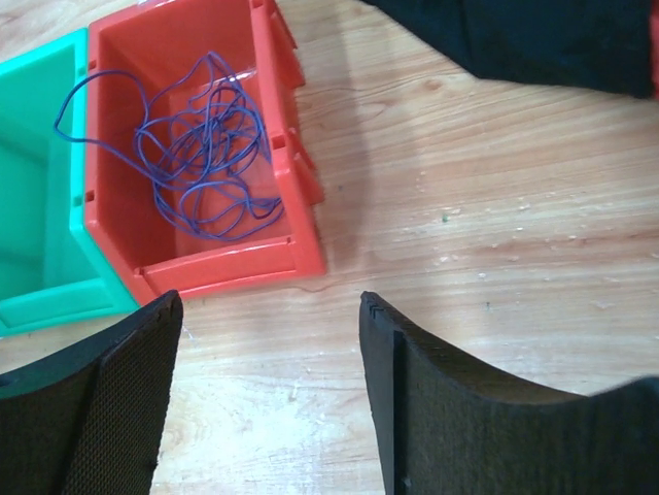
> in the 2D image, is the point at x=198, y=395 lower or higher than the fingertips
lower
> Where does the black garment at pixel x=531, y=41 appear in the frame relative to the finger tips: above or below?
above
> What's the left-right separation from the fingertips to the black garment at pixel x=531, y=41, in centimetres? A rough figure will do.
13 right
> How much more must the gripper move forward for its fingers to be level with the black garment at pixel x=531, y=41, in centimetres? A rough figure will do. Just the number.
14
